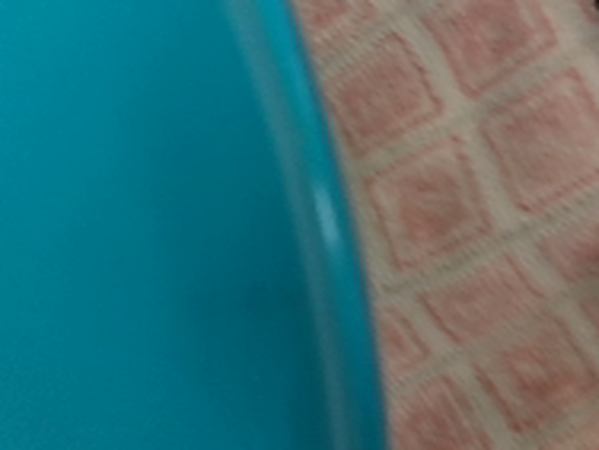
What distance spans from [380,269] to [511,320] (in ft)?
0.087

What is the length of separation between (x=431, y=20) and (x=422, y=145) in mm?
20

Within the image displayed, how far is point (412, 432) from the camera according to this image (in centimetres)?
18.2

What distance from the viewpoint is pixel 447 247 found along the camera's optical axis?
0.161 metres

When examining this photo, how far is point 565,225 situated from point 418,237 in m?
0.023

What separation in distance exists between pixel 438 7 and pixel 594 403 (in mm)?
75

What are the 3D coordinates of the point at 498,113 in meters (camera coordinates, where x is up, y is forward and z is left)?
(0.018, 0.155, -0.032)

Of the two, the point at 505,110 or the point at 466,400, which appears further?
the point at 466,400

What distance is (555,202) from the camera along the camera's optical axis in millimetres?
154

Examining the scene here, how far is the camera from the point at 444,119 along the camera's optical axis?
159 millimetres

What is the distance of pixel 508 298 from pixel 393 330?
20mm

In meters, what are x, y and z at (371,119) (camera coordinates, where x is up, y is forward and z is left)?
(0.018, 0.163, -0.012)

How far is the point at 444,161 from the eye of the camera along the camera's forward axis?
159 mm

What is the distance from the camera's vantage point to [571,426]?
17.5 cm

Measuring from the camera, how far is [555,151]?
152 mm

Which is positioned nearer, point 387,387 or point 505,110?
point 505,110

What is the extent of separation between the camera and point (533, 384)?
0.578 ft

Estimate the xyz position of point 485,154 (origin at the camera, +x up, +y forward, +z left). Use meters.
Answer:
(0.011, 0.157, -0.030)

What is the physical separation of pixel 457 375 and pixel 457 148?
0.145 feet

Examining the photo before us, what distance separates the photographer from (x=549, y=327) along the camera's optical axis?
175 mm

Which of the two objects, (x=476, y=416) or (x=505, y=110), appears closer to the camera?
(x=505, y=110)
